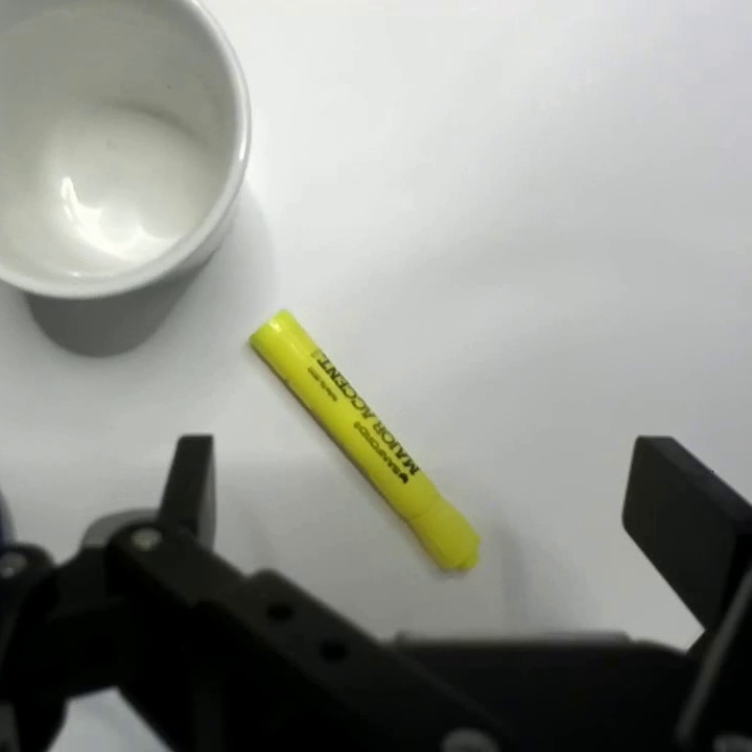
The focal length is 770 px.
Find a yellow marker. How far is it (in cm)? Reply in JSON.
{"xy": [284, 346], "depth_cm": 28.2}
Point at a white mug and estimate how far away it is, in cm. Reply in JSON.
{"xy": [75, 97], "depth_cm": 27.3}
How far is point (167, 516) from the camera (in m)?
0.12
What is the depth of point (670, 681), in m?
0.09
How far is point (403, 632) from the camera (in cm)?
30.0
